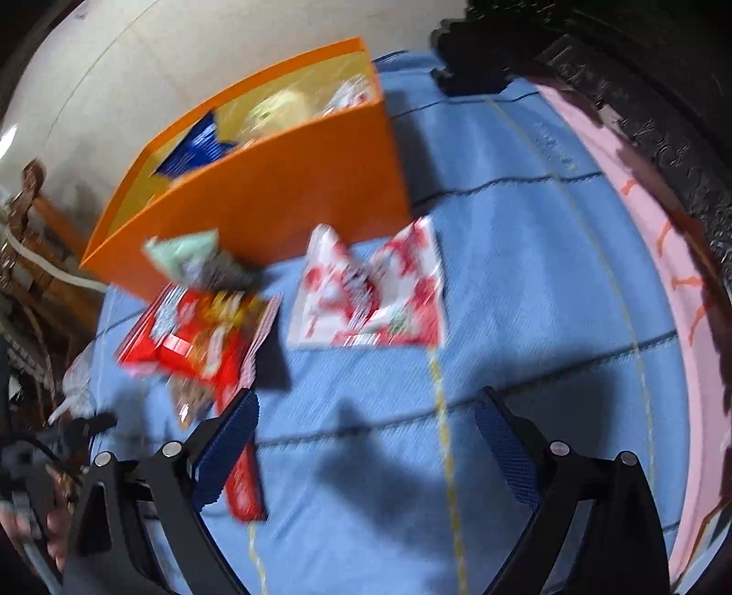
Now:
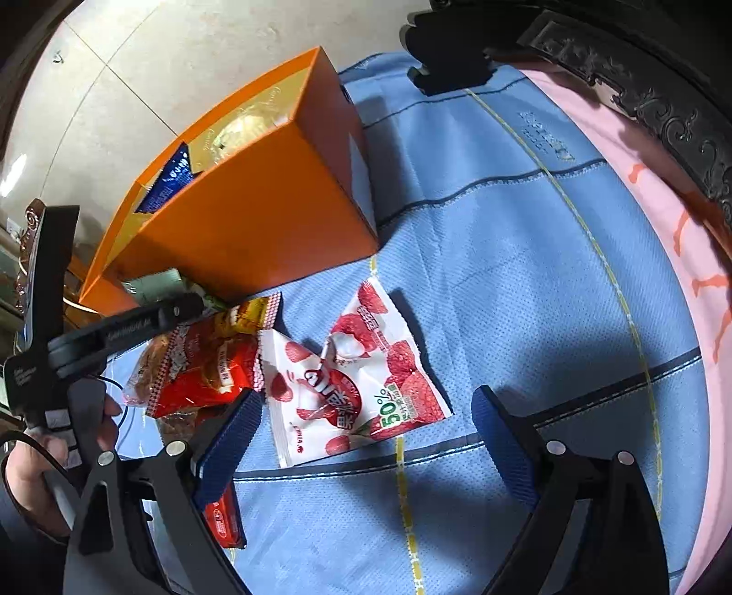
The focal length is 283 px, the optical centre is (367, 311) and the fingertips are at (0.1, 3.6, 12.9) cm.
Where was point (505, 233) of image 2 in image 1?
[522, 224]
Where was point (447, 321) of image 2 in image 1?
[477, 287]
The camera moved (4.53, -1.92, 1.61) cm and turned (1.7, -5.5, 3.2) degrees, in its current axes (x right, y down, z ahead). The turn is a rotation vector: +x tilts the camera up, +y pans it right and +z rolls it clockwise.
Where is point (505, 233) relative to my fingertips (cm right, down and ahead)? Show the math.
Same point in image 1: (522, 224)
Lens distortion: too large to triangulate
Estimated depth ≈ 16.5 cm
Right of the camera ≈ 9.1 cm
Down from the camera ≈ -5.1 cm
From the fingertips = (right, down, depth) - fingertips = (9.1, -5.1, 16.5) - (0.1, 3.6, 12.9) = (9.0, -8.7, 3.6) cm
Would closing now pinch that exact spot? no
